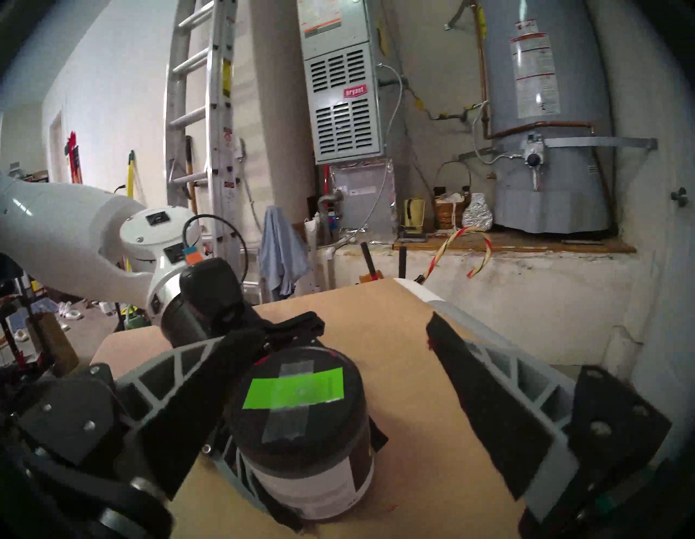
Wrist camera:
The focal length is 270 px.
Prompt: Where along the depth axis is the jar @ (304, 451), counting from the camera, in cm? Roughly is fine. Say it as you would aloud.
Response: Nine centimetres

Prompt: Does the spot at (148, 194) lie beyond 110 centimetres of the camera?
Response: Yep

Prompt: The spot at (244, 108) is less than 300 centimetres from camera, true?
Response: Yep

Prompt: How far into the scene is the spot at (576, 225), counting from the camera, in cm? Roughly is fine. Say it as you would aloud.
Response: One hundred four centimetres

